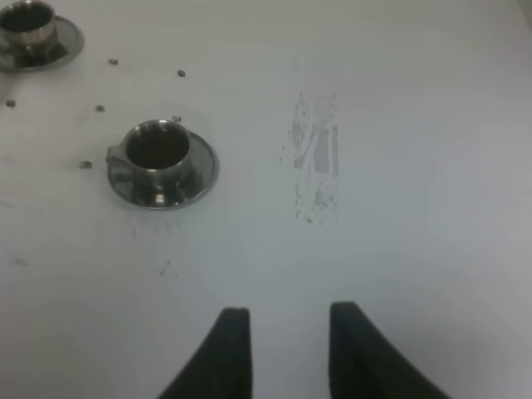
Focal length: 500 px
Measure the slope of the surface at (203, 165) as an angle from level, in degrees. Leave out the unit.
27
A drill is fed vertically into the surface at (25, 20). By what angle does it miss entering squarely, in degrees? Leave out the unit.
24
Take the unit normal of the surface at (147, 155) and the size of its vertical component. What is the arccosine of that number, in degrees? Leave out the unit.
23
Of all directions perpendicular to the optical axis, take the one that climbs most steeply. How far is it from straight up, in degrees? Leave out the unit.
53
